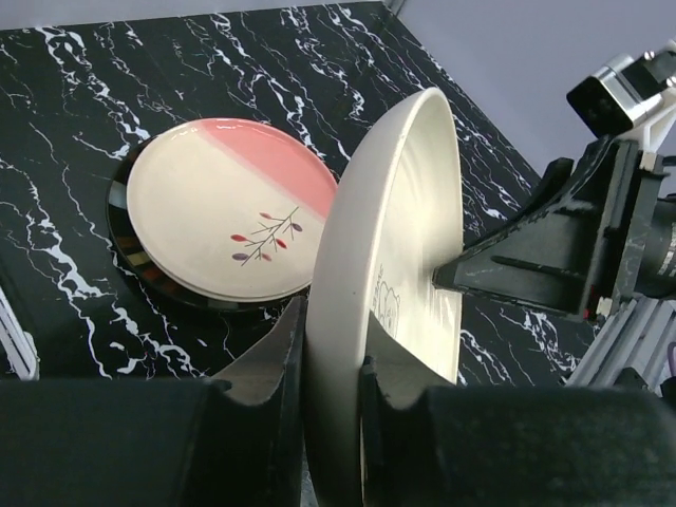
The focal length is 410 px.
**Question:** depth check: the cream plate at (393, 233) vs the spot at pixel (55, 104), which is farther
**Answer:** The spot at pixel (55, 104)

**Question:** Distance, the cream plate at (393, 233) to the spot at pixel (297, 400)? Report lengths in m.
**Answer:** 0.122m

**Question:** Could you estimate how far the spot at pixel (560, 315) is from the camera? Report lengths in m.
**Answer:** 0.229m

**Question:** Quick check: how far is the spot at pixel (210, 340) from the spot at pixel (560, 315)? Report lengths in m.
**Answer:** 0.287m

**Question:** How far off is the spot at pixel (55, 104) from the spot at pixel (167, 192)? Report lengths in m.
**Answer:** 0.180m

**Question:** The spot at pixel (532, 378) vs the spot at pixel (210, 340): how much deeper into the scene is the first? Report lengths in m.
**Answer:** 0.131m

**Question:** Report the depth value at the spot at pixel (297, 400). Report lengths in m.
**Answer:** 0.091m

